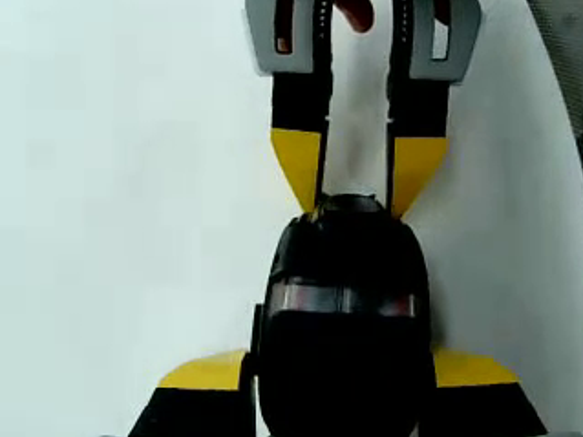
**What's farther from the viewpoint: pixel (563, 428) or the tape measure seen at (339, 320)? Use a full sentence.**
Measured from the camera, the farther of pixel (563, 428) and the tape measure seen at (339, 320) is pixel (563, 428).

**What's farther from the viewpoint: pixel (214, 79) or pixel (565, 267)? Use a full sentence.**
Measured from the camera, the farther of pixel (214, 79) and pixel (565, 267) is pixel (214, 79).

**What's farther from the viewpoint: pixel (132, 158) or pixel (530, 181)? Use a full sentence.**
Measured from the camera, the farther of pixel (132, 158) and pixel (530, 181) is pixel (132, 158).

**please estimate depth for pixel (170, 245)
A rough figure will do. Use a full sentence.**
The depth of pixel (170, 245) is 8 in.

